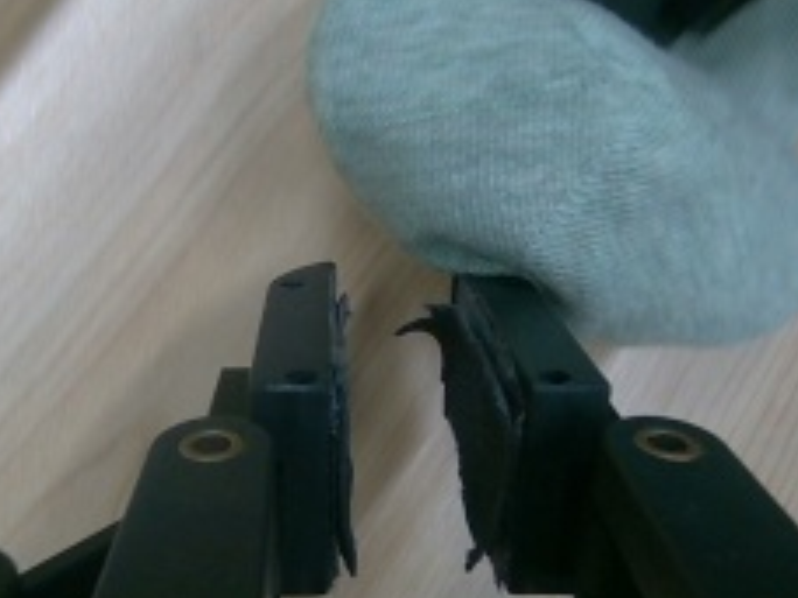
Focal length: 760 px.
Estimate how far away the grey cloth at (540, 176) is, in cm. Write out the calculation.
Physical span ≈ 3.1 cm
Edges: (473, 272), (638, 38)
Span in the image = √((638 - 473)² + (272 - 38)²) = 286 px
Distance from the camera = focal length × physical span / span in the image = 760 × 3.1 / 286 = 8.2 cm
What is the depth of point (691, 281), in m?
0.088
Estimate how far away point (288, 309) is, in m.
0.091
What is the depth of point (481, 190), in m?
0.083
